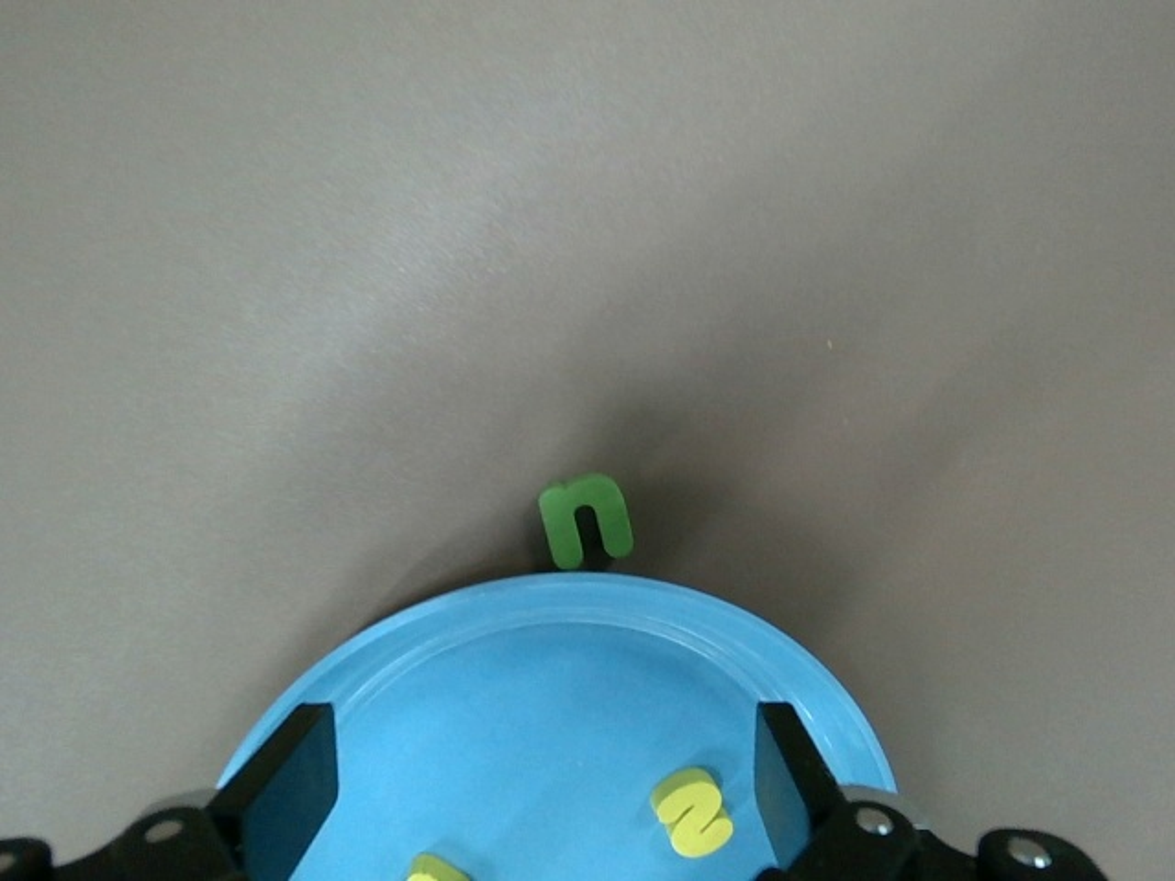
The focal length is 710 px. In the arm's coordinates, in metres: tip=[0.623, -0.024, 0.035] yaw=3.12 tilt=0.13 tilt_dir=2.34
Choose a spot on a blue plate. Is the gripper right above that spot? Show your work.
Blue plate: pixel (516, 714)
Spot straight below the gripper: (544, 643)
Error right in the picture ≈ -0.009 m
Error up in the picture ≈ -0.022 m
Picture right, in the arm's axes = (cos(yaw), sin(yaw)) = (cos(3.12), sin(3.12)) = (-1.000, 0.022)
Picture up, in the arm's axes = (-sin(yaw), cos(yaw)) = (-0.022, -1.000)
Move = error right × picture right + error up × picture up = -0.009 × (-1.000, 0.022) + (-0.022) × (-0.022, -1.000) = (0.009, 0.022) m
Goal = tip + move = (0.623, -0.024) + (0.009, 0.022) = (0.632, -0.002) m
Length of the move = √(0.009² + 0.022²) = 0.024 m
Lined up (within 0.02 m)? 0.024 ≥ 0.02, so no
